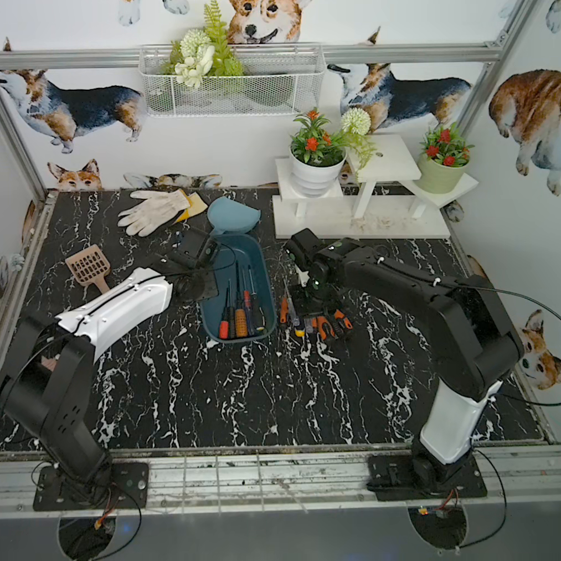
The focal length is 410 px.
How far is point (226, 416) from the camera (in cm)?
83.3
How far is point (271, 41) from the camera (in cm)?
94.3
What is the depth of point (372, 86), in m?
1.038
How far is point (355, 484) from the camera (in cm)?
76.5
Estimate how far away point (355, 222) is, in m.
1.143
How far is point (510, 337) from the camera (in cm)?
51.4
